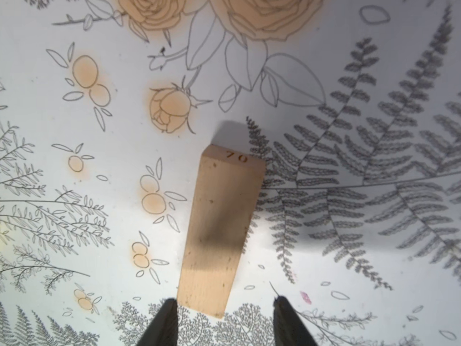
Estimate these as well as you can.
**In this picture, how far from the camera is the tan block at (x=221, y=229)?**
4.0 in.

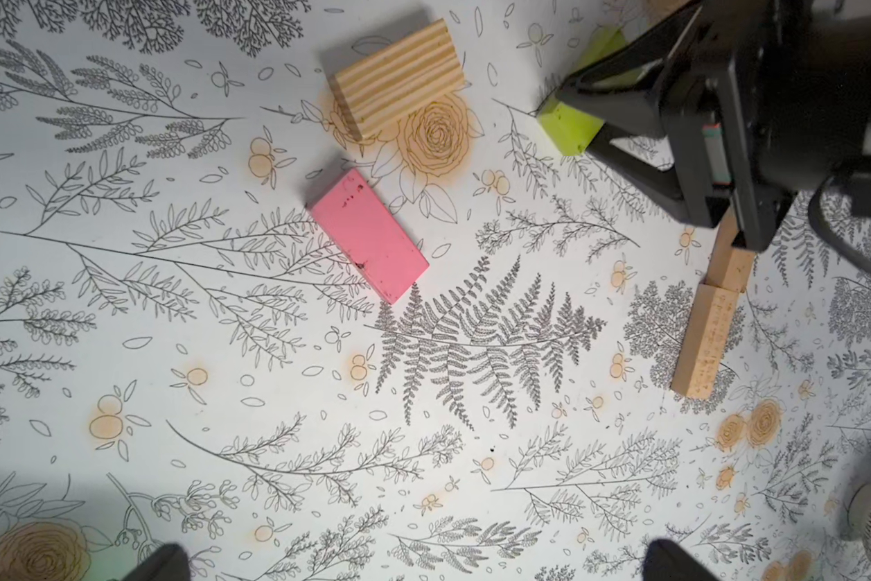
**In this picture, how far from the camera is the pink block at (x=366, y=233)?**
8.8 in.

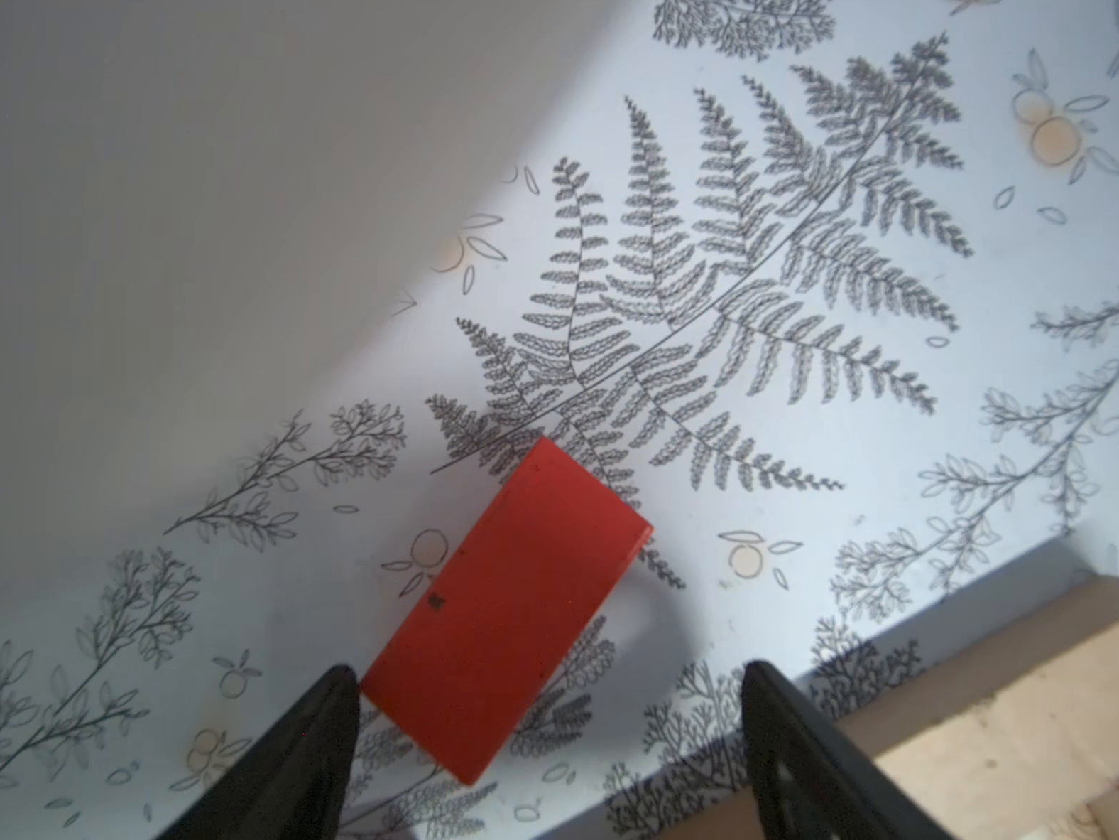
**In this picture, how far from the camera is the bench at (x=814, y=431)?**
4.4 in.

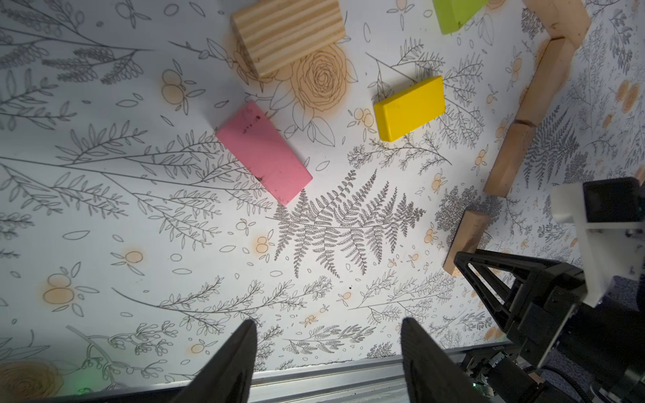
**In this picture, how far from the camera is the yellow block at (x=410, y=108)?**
6.9 in.

